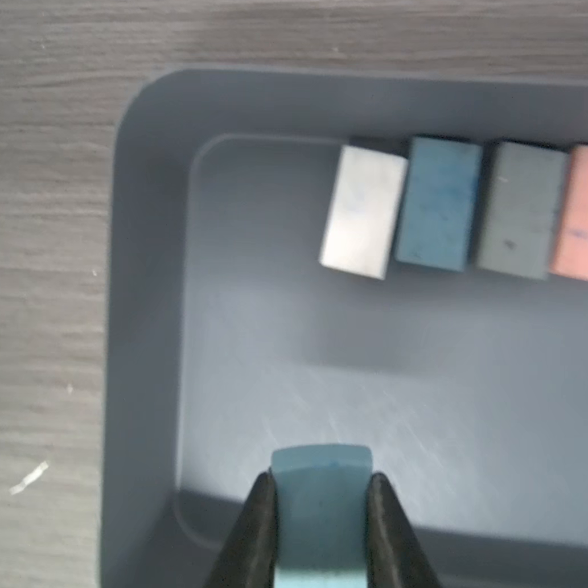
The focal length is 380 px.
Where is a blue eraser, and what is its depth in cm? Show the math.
Location: (443, 164)
Edges: (403, 198), (474, 208)
Span in the image = √((474 - 403)² + (208 - 198)²) = 72 px
Physical span ≈ 2.7 cm
Distance from the camera = focal length × physical span / span in the image = 380 × 2.7 / 72 = 14.2 cm
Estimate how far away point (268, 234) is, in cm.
16.1
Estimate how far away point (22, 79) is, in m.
0.169
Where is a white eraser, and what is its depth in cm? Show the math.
Location: (371, 173)
Edges: (330, 205), (396, 218)
Span in the image = √((396 - 330)² + (218 - 205)²) = 67 px
Physical span ≈ 2.6 cm
Distance from the camera = focal length × physical span / span in the image = 380 × 2.6 / 67 = 14.7 cm
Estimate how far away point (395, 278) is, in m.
0.158
